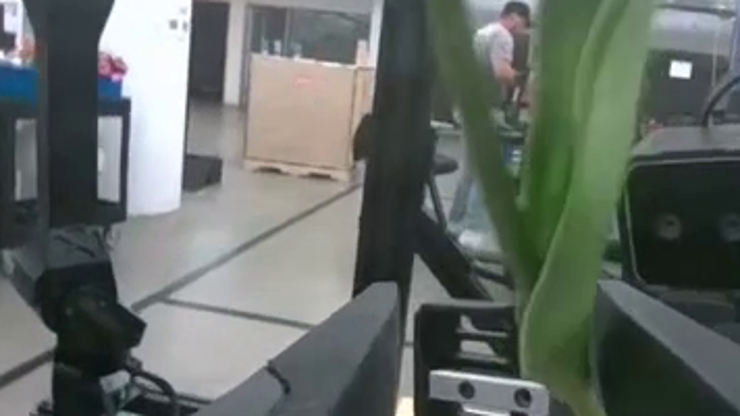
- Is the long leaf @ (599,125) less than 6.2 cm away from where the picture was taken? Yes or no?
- No
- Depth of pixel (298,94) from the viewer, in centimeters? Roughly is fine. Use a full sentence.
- Pixel (298,94) sits 526 cm from the camera.
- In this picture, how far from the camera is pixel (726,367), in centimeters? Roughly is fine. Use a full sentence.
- The distance between the lens and pixel (726,367) is 7 cm.
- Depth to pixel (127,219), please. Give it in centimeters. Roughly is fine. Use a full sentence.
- Pixel (127,219) sits 429 cm from the camera.
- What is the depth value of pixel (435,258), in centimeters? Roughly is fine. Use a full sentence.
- Relative to the camera, pixel (435,258) sits at a depth of 48 cm.
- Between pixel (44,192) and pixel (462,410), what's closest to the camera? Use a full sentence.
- Comparing how far pixel (44,192) and pixel (462,410) are from the camera, the nearer is pixel (462,410).
